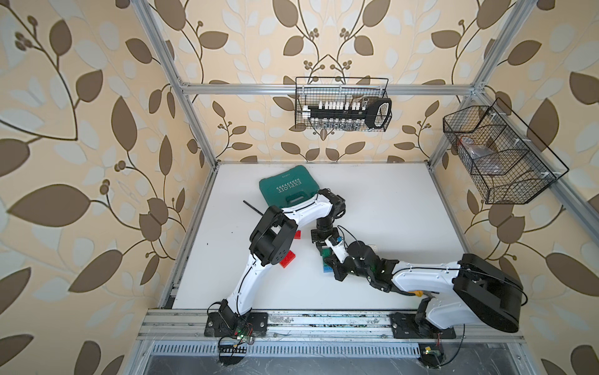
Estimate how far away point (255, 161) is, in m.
1.260
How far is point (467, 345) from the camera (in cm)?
72.1
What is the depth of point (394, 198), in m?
1.092
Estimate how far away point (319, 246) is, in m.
0.824
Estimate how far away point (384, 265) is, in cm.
67.1
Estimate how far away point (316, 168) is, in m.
1.232
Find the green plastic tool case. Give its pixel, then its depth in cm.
(291, 187), 106.5 cm
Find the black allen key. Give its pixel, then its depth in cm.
(260, 212), 103.5 cm
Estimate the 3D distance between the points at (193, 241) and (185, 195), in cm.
20.7
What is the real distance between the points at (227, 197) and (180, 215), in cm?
21.7
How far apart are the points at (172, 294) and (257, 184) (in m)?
0.538
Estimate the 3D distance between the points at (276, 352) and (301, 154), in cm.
85.7
